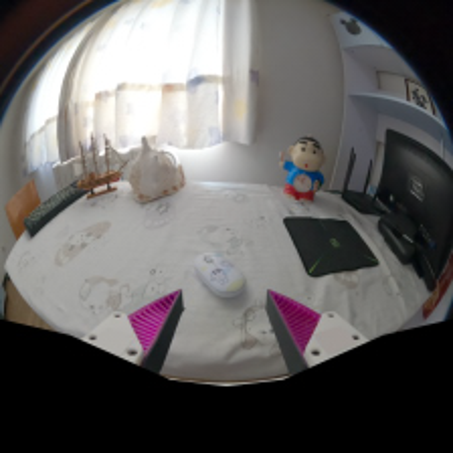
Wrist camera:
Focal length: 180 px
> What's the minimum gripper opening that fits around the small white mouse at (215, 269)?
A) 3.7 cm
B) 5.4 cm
B) 5.4 cm
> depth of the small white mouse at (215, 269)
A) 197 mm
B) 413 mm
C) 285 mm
C) 285 mm
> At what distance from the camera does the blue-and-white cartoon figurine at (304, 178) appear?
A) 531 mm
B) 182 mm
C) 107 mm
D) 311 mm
A) 531 mm
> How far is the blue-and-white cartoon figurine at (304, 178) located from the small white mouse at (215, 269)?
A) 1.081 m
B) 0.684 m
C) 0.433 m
C) 0.433 m
